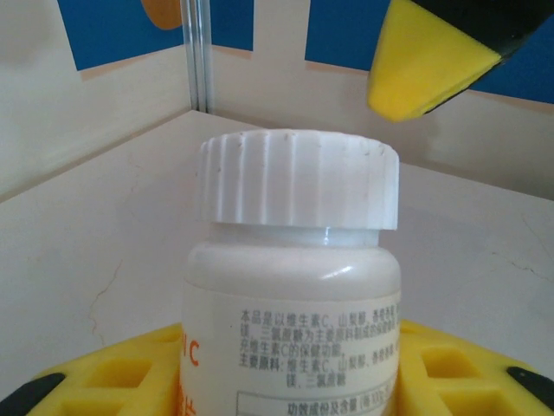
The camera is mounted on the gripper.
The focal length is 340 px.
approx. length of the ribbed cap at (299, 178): 38 mm.
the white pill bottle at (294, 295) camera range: 51 mm.
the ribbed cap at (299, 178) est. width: 15 mm.
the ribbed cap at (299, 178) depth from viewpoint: 52 mm.
